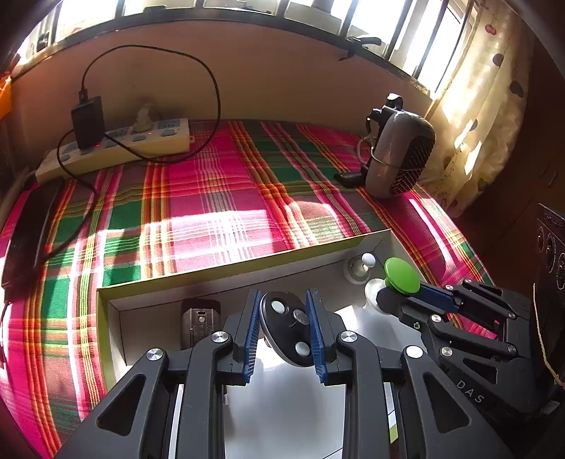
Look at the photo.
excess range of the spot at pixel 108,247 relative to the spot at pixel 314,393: 1.0 inches
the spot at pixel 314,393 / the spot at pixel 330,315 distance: 2.9 inches
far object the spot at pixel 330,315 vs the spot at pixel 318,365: the spot at pixel 330,315
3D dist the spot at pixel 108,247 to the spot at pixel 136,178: 3.9 inches
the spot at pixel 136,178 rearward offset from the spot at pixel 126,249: 2.2 inches
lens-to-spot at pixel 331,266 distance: 7.3 inches
